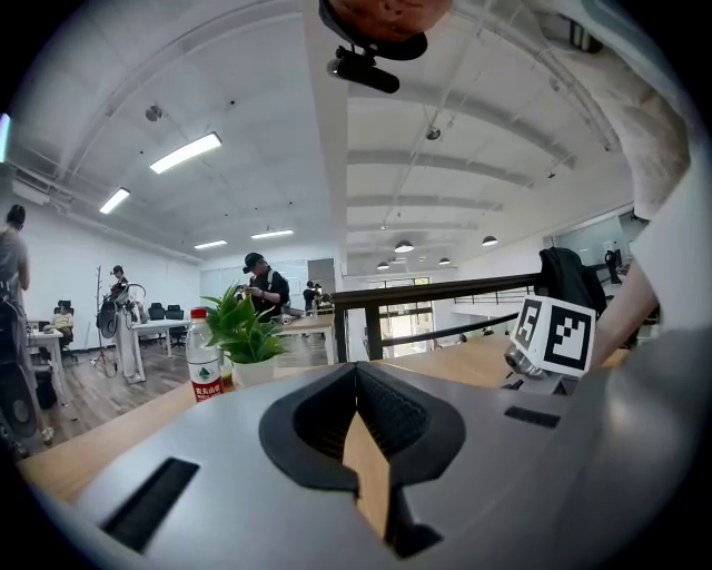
pixel 456,224 camera depth (feet) = 19.9
sensor-to-pixel 483,263 distance (feet) = 20.4
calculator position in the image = Not in this picture
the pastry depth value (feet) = Not in frame
potted plant pixel = 246,333
